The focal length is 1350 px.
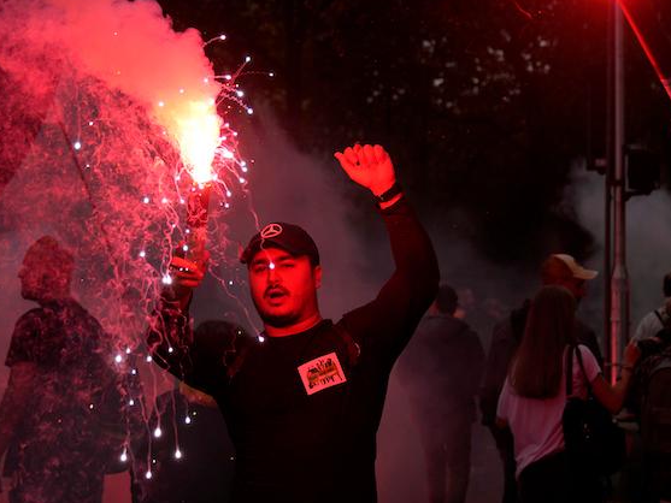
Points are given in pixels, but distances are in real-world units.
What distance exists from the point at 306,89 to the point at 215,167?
1029 cm

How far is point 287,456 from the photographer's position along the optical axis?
149 inches

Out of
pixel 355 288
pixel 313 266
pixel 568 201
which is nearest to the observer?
pixel 313 266

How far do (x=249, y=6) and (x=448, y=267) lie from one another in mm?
11278

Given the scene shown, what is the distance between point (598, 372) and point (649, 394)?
665mm

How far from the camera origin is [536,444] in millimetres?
6750

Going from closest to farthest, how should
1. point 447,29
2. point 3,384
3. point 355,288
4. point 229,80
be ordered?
point 229,80
point 3,384
point 447,29
point 355,288

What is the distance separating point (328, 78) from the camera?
1536 cm

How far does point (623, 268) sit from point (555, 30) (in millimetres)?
8988

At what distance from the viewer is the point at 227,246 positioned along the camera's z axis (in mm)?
11595

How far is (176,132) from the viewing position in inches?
202

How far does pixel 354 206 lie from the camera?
59.7 feet

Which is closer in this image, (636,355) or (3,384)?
(636,355)

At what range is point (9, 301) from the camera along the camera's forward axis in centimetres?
1013

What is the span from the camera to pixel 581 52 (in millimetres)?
21215

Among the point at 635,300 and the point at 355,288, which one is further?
the point at 635,300

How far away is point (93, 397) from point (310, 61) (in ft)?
30.6

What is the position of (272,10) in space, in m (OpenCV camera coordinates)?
(-0.61, -2.35, 13.19)

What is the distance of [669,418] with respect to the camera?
616 cm

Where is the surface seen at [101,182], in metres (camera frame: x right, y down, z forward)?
(-1.10, -0.33, 6.42)

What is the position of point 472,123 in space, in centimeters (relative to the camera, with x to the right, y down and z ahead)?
(227, -212, 2214)

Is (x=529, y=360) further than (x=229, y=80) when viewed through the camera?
Yes

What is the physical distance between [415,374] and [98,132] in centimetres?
531
